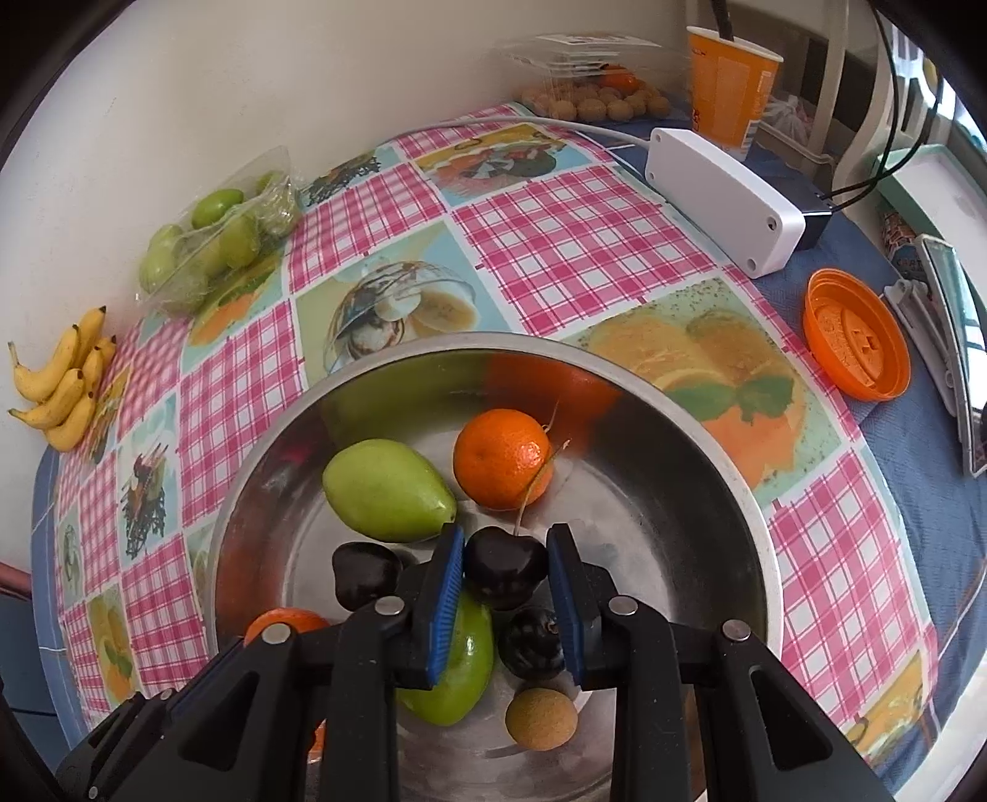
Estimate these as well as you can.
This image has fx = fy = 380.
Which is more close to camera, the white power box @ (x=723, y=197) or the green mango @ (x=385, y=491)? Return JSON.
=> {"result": "green mango"}
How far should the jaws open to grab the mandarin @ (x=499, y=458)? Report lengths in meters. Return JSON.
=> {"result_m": 0.035}
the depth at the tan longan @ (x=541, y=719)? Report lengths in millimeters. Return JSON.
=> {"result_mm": 103}
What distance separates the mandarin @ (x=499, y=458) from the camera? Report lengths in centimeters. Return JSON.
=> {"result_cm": 12.7}
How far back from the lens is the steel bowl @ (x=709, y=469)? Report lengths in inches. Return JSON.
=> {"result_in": 4.5}
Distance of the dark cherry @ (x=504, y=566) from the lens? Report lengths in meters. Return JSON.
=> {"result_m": 0.111}
